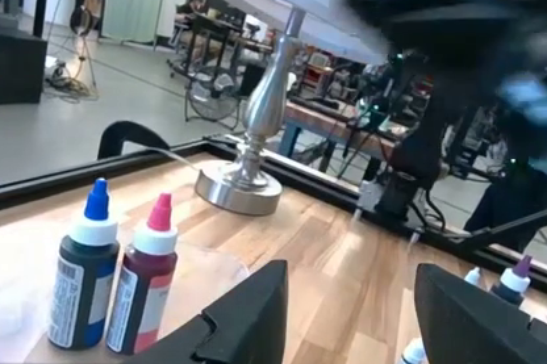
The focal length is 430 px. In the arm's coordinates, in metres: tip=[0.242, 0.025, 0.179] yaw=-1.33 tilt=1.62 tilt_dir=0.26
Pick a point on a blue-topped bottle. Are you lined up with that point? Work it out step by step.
Blue-topped bottle: at (83, 285)
Spot straight below the gripper: below the image
Error right in the image ≈ -0.125 m
Error up in the image ≈ 0.139 m
Image right, in the arm's axes = (cos(yaw), sin(yaw)) = (cos(-1.33), sin(-1.33)) = (0.238, -0.971)
Image up, in the arm's axes = (-sin(yaw), cos(yaw)) = (0.971, 0.238)
Move = error right × image right + error up × image up = -0.125 × (0.238, -0.971) + 0.139 × (0.971, 0.238) = (0.105, 0.154) m
New position = tip + move = (0.242, 0.025) + (0.105, 0.154) = (0.347, 0.179) m
Distance to move = √(0.105² + 0.154²) = 0.186 m
Lined up (within 0.02 m)? 0.186 ≥ 0.02, so no
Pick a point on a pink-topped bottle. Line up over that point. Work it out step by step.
Pink-topped bottle: at (149, 283)
Spot straight below the gripper: below the image
Error right in the image ≈ -0.091 m
Error up in the image ≈ 0.152 m
Image right, in the arm's axes = (cos(yaw), sin(yaw)) = (cos(-1.33), sin(-1.33)) = (0.238, -0.971)
Image up, in the arm's axes = (-sin(yaw), cos(yaw)) = (0.971, 0.238)
Move = error right × image right + error up × image up = -0.091 × (0.238, -0.971) + 0.152 × (0.971, 0.238) = (0.126, 0.125) m
New position = tip + move = (0.242, 0.025) + (0.126, 0.125) = (0.368, 0.150) m
Distance to move = √(0.126² + 0.125²) = 0.177 m
Lined up before moving (within 0.02 m)? 0.177 ≥ 0.02, so no
